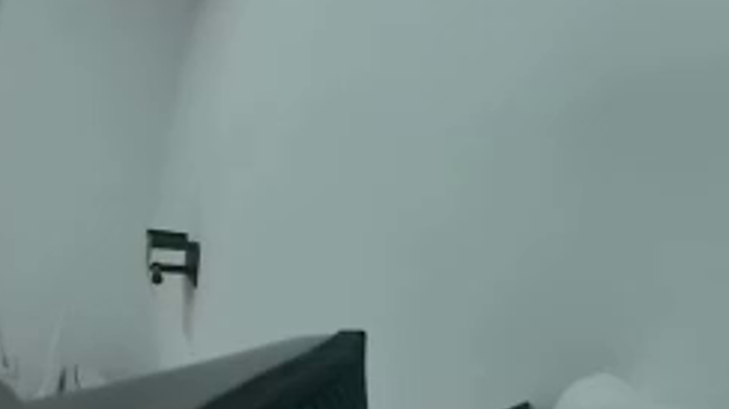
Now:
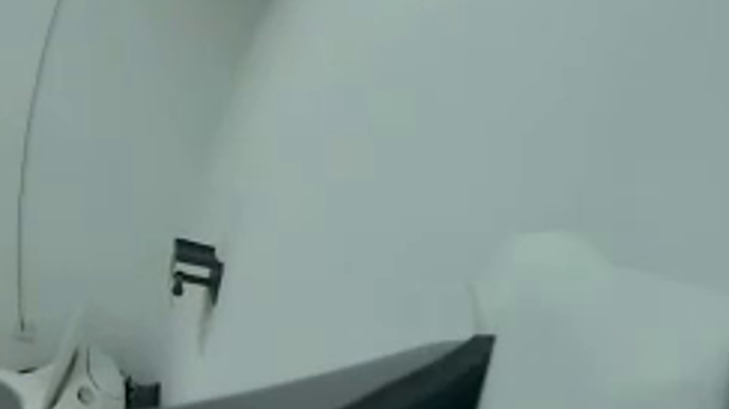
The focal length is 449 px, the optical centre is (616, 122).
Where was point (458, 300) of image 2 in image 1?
[442, 181]
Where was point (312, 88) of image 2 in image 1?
[266, 51]
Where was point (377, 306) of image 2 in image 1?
[363, 216]
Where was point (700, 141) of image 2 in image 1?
out of view
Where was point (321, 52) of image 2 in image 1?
[271, 16]
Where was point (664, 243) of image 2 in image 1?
[622, 75]
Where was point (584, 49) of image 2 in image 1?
out of view
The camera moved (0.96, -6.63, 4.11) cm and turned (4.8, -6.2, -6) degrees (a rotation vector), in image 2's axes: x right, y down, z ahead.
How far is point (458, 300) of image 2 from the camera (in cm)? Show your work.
Match in image 1: (442, 181)
Lens distortion: too large to triangulate
Estimated depth: about 30.2 cm
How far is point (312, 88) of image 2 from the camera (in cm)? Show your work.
Match in image 1: (266, 51)
Lens distortion: too large to triangulate
Estimated depth: about 71.6 cm
